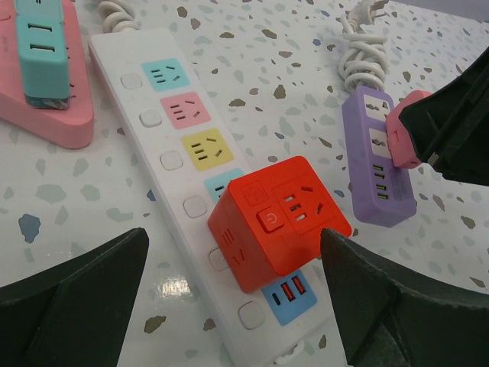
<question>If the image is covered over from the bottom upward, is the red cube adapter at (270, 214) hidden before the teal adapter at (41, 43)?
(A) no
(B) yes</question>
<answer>B</answer>
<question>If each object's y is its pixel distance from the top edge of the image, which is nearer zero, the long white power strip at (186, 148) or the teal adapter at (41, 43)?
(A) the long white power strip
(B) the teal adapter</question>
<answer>B</answer>
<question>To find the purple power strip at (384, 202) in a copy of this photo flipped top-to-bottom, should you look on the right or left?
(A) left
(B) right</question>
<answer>B</answer>
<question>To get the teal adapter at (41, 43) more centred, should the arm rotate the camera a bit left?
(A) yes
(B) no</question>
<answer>A</answer>
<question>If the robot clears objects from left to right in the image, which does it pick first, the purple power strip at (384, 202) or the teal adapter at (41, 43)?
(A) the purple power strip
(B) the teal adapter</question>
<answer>B</answer>
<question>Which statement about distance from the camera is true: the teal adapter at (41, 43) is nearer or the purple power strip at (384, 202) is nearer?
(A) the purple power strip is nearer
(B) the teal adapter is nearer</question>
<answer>B</answer>
